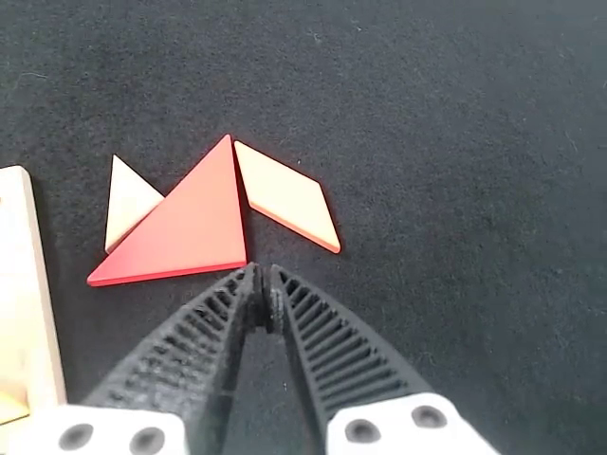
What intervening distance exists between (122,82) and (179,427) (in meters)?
0.21

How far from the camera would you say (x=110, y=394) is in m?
0.09

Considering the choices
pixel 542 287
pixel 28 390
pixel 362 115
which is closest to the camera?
pixel 28 390

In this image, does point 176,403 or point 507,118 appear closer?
point 176,403

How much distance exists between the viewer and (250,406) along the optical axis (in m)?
0.18

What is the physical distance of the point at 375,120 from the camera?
0.23 m

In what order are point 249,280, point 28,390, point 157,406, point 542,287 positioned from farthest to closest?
point 542,287 → point 28,390 → point 249,280 → point 157,406

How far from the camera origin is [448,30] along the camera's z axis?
260 millimetres

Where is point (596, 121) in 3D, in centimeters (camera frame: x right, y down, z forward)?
(16.6, -5.5, 24.0)

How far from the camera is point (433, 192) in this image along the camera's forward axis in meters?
0.22

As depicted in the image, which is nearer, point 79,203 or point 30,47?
point 79,203

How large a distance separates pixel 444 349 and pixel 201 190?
13.3 cm

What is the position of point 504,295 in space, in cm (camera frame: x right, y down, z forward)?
(9.5, 3.4, 20.0)

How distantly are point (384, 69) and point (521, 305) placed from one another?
0.14 meters

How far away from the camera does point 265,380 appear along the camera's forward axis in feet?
0.60

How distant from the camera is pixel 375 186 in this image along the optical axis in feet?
0.72

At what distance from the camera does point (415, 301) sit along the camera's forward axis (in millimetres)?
197

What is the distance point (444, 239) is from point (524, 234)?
40mm

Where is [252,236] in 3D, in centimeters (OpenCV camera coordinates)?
(-2.2, 0.7, 20.6)

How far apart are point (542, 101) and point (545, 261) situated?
9.5 centimetres

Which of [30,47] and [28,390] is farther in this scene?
[30,47]

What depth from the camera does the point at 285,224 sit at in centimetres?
20.7

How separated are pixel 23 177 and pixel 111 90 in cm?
6.4
